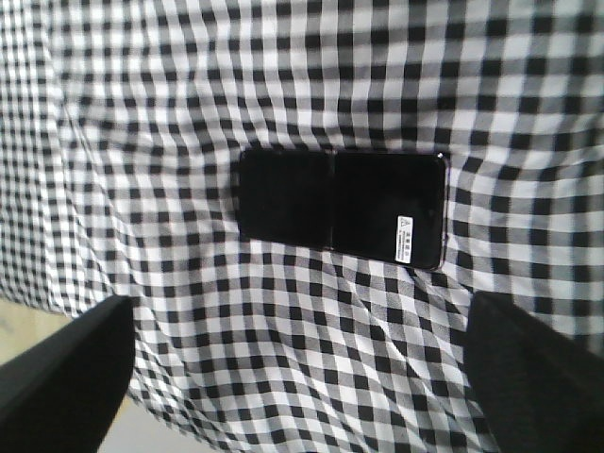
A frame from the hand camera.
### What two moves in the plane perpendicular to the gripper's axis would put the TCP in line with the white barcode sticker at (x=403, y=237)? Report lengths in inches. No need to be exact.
Right: 3 in, down: 2 in

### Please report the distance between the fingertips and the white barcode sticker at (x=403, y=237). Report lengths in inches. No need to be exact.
About 8 in

